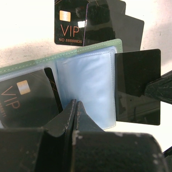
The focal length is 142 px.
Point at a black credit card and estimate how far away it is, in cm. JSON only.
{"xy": [137, 82], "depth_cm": 14.8}
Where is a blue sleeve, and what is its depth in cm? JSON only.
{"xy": [89, 79], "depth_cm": 14.7}
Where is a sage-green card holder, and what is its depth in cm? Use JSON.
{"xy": [10, 70], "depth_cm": 11.7}
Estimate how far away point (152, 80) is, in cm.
14.1
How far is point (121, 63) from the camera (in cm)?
15.0
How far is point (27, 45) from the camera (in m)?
0.12
